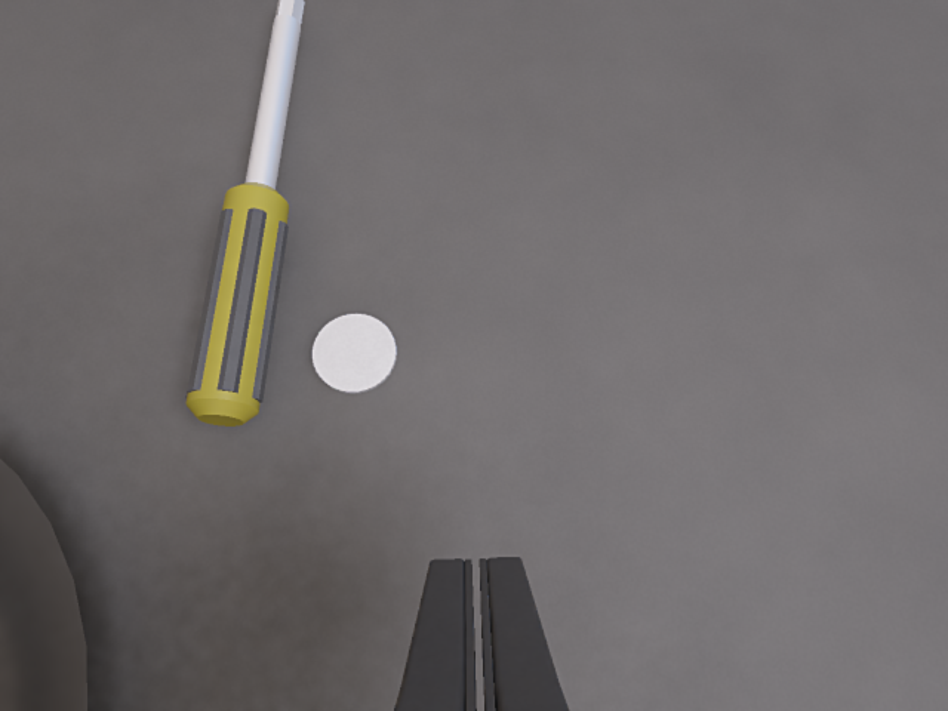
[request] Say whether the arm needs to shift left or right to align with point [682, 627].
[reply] Right, as far as I can tell.
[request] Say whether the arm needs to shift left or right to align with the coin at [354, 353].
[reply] Left, as far as I can tell.
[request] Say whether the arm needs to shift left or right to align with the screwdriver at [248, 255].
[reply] Left, as far as I can tell.
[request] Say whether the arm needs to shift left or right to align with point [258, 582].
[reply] Left, as far as I can tell.
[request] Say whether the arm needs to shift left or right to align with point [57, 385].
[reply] Left, as far as I can tell.
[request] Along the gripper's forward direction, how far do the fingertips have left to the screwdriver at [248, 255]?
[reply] 9.1 cm ahead.
